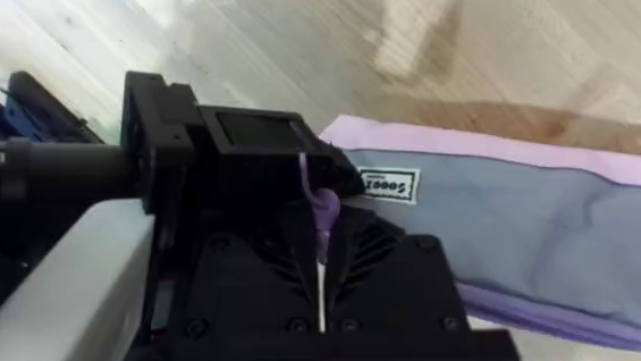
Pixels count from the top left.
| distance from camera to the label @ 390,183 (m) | 0.230 |
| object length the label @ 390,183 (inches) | 1.1 |
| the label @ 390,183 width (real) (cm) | 1.8 |
